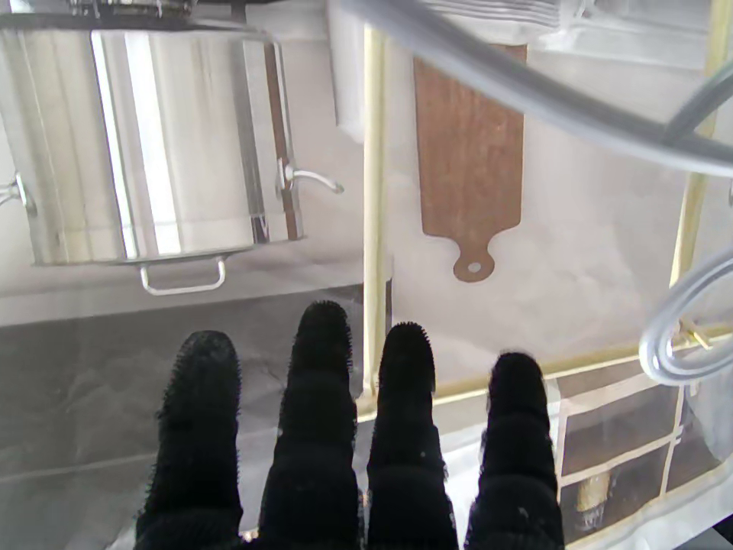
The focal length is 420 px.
distance the surface at column 27, row 260 and the surface at column 182, row 69
Answer in mm. Use a full sentence. Answer: Measured point to point, the surface at column 27, row 260 and the surface at column 182, row 69 are 255mm apart.
Of the two, the surface at column 179, row 166 and the surface at column 579, row 77, which is closest to the camera? Use a full sentence. Answer: Weighing the surface at column 179, row 166 against the surface at column 579, row 77 for camera distance, the nearer is the surface at column 179, row 166.
the camera and the surface at column 182, row 69 less than 300mm apart? (yes/no) Answer: no
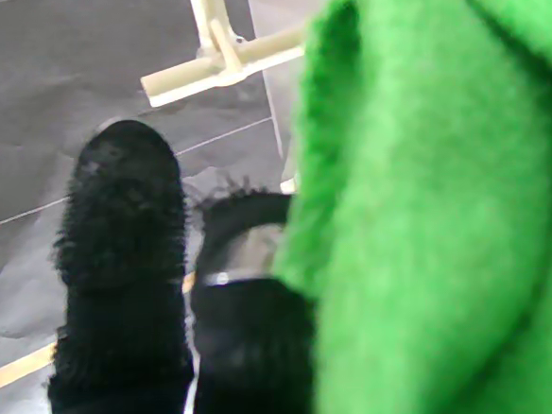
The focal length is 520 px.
distance the surface at column 246, row 96 and the surface at column 11, row 8
Answer in mm. Use a full sentence. Answer: Measured point to point, the surface at column 246, row 96 and the surface at column 11, row 8 are 205mm apart.
Of the two, the surface at column 16, row 129 and the surface at column 10, row 384, which is closest to the camera? Use a full sentence. Answer: Weighing the surface at column 16, row 129 against the surface at column 10, row 384 for camera distance, the nearer is the surface at column 16, row 129.
the camera and the surface at column 209, row 153 less than 900mm apart? (yes/no) Answer: yes
